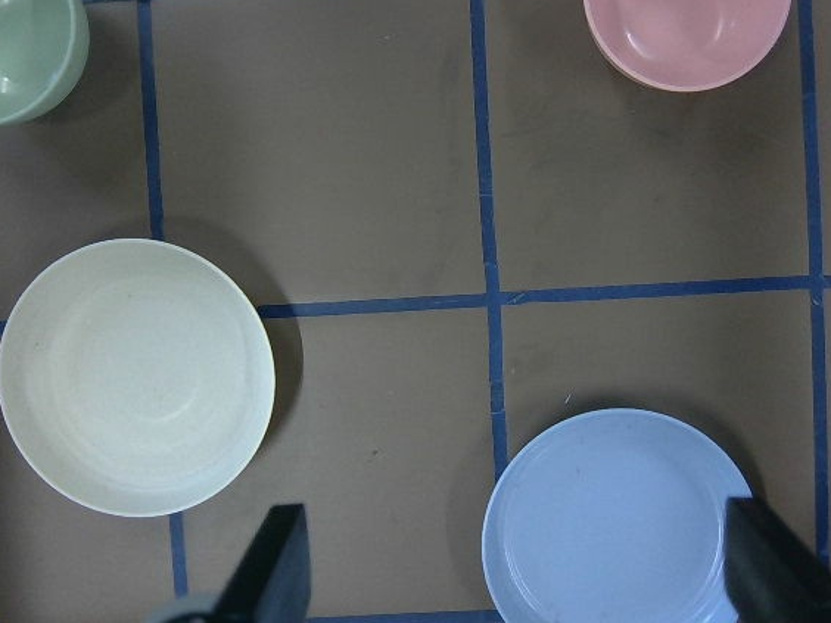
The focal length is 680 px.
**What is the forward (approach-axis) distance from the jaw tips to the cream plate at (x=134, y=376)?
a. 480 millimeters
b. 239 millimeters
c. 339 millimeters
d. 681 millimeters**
c.

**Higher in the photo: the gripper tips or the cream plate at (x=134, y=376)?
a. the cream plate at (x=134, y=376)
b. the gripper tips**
a.

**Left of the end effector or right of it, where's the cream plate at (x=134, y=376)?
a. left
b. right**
a.

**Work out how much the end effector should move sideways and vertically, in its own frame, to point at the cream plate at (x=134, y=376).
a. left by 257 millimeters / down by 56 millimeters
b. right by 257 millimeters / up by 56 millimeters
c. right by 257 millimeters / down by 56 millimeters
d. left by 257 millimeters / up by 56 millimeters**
a.

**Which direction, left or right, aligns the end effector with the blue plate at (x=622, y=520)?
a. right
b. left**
a.

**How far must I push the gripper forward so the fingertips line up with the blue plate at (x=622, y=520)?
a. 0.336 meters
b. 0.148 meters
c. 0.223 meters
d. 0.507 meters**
a.

